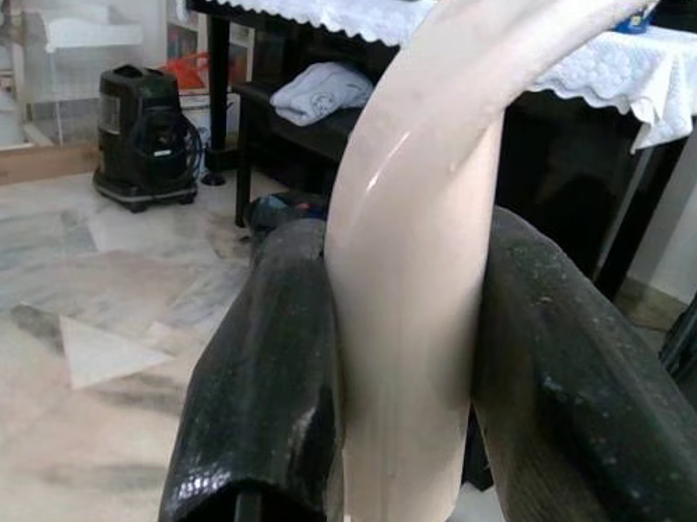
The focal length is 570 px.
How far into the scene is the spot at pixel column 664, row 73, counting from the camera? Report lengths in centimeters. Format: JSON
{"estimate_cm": 91.8}
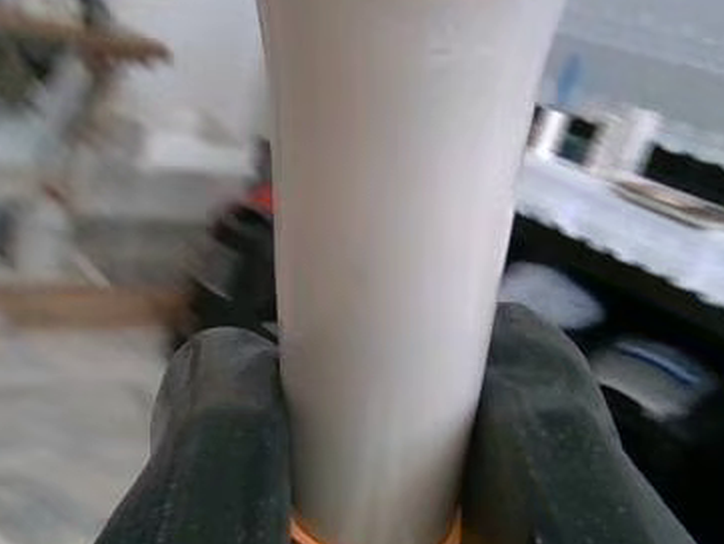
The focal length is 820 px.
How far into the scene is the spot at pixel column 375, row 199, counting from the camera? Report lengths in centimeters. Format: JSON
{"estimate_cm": 6.9}
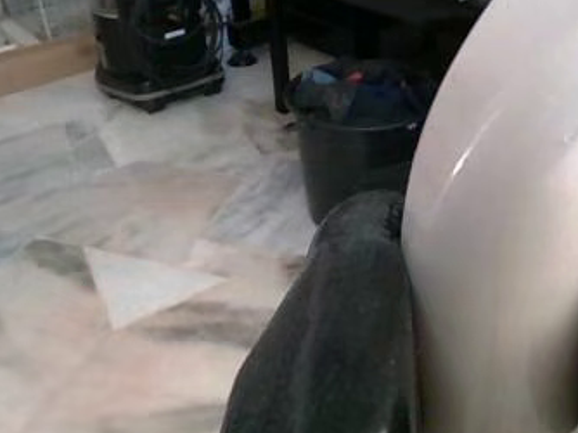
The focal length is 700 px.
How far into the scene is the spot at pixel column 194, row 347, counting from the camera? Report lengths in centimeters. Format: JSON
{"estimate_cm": 116.3}
